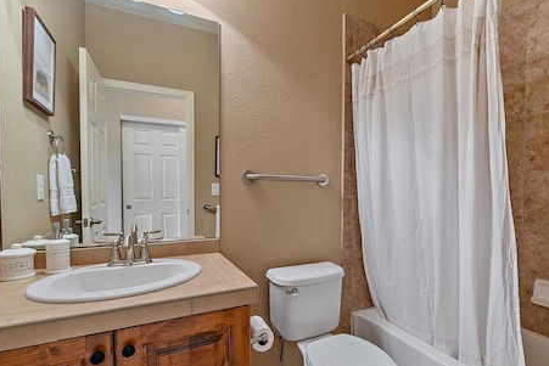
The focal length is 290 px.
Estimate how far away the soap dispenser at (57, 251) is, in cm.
106.8
